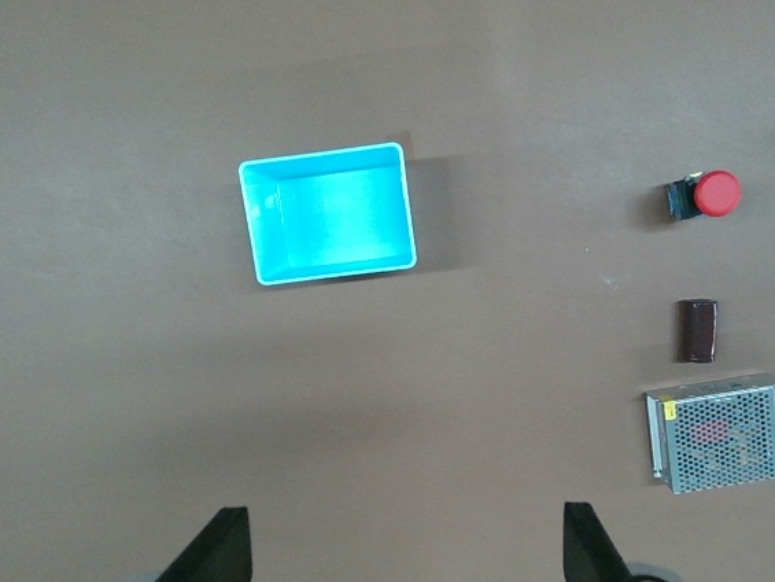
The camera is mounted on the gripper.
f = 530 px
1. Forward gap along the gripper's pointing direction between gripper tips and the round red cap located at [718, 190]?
~30.2 cm
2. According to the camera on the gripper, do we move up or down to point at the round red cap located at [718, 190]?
up
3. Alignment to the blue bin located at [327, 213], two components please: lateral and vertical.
left 10.7 cm, up 13.2 cm
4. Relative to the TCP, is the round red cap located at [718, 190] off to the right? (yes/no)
yes
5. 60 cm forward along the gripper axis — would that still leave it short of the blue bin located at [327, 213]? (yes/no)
no
